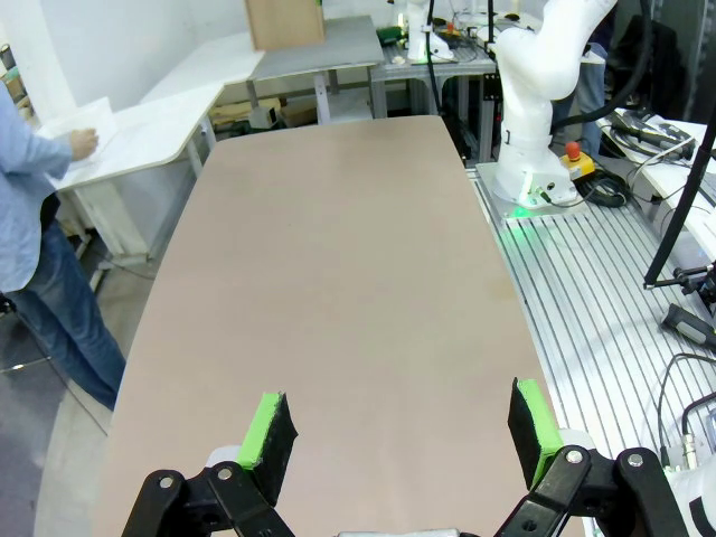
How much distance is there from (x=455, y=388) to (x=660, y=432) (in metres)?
0.395

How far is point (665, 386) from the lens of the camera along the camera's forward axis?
0.554 m

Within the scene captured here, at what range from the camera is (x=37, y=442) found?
4.544 feet

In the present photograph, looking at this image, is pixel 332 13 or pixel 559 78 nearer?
pixel 559 78

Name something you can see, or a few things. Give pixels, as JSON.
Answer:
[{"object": "basket", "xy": [99, 125]}]

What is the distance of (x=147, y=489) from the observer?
0.081 metres

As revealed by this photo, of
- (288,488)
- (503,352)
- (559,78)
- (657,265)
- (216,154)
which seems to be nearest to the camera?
(288,488)

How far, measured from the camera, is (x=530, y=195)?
894 millimetres

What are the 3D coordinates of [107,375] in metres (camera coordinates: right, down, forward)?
(-0.922, 0.361, 1.245)

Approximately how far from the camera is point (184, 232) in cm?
76.0

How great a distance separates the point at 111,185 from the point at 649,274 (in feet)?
6.985

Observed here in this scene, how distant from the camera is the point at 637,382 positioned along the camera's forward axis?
1.895ft

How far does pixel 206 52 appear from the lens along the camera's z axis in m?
2.371

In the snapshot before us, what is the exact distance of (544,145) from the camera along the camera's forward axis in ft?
2.716

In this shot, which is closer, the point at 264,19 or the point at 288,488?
the point at 288,488

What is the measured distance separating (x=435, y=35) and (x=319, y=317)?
1.818 meters

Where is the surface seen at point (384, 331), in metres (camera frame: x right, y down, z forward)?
(0.032, 0.076, 0.553)

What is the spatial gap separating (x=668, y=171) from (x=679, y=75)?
224.4 cm
